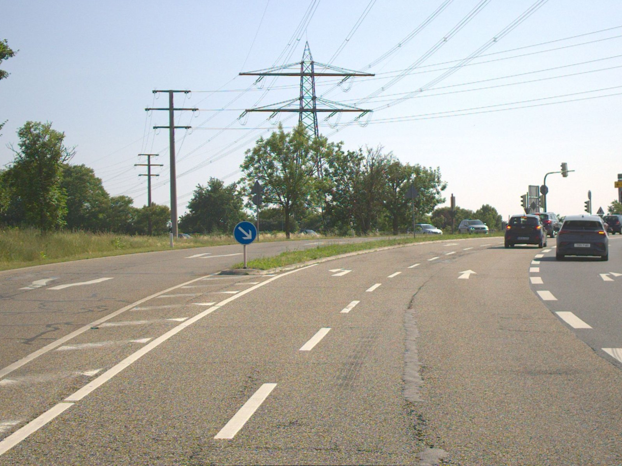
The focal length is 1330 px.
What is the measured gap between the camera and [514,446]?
28.9 feet

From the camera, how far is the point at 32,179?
51.6 m

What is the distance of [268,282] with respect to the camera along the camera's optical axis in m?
29.0

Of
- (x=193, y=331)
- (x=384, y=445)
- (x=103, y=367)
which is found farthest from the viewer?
(x=193, y=331)

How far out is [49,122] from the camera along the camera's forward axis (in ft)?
170

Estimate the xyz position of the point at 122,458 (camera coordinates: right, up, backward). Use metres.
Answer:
(-1.18, -1.41, -8.37)

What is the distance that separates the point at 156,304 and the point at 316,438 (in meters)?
13.3

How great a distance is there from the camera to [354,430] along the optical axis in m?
9.45

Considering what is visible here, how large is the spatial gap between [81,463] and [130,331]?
8966mm

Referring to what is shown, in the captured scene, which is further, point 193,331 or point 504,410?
point 193,331

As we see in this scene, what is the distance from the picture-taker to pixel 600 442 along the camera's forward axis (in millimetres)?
9030

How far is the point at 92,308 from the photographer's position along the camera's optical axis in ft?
68.8

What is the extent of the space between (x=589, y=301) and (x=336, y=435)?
1565 cm

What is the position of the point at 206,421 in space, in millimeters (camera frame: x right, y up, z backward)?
(-767, -1379, -9776)

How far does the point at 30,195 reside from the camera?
52150 millimetres

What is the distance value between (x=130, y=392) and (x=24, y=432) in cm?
215

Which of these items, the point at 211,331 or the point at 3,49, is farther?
the point at 3,49

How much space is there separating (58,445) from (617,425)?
4.07 meters

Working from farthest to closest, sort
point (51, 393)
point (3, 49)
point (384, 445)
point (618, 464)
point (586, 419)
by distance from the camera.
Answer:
point (3, 49) → point (51, 393) → point (586, 419) → point (384, 445) → point (618, 464)

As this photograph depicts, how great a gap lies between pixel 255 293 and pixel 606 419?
1584cm

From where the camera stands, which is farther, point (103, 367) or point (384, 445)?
point (103, 367)

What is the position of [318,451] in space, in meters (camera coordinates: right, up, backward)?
(0.05, -1.40, -8.60)

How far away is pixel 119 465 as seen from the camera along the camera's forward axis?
26.5ft
